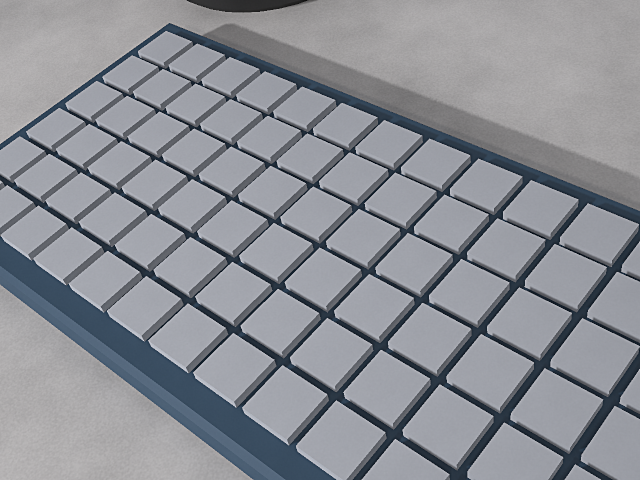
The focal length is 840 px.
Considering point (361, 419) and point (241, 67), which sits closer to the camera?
point (361, 419)

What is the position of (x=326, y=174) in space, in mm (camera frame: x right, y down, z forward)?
(2, -21, 274)

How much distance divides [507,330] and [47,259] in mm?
145

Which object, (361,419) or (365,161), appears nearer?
(361,419)

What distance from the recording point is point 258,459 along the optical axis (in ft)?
0.69

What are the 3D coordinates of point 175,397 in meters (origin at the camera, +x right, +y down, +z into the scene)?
(-0.039, 0.043, 0.228)

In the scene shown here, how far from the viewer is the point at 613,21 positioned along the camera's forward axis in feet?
1.09

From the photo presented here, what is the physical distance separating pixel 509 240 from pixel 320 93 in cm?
10.1

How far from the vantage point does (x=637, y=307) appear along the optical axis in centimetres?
22.1

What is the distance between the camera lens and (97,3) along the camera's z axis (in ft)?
1.33

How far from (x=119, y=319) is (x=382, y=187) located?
0.297 feet

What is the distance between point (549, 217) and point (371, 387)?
0.08 metres

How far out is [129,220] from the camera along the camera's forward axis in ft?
0.90

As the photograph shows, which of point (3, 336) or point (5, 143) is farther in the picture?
point (5, 143)

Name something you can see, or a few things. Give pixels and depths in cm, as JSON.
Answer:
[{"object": "keyboard", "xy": [326, 275], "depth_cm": 24.5}]

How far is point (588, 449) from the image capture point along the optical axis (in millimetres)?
197

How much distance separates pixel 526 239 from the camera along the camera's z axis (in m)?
0.24

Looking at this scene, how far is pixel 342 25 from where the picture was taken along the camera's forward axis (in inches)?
14.21
